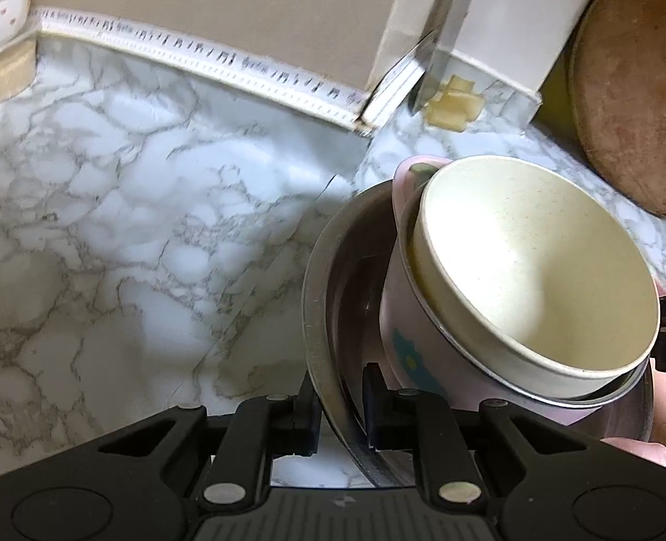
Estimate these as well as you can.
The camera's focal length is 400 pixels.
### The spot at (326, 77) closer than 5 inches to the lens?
nope

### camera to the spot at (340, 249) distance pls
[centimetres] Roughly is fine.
From where the picture was taken, the spot at (340, 249) is about 15 centimetres away.

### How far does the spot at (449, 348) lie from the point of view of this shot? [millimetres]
The distance between the lens and the spot at (449, 348) is 116 millimetres.

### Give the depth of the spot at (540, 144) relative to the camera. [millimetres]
The spot at (540, 144) has a depth from the camera of 454 millimetres.

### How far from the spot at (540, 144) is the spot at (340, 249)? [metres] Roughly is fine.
The distance from the spot at (340, 249) to the spot at (540, 144) is 0.43 metres.

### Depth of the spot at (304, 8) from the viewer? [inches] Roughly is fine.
The spot at (304, 8) lies at roughly 9 inches from the camera.

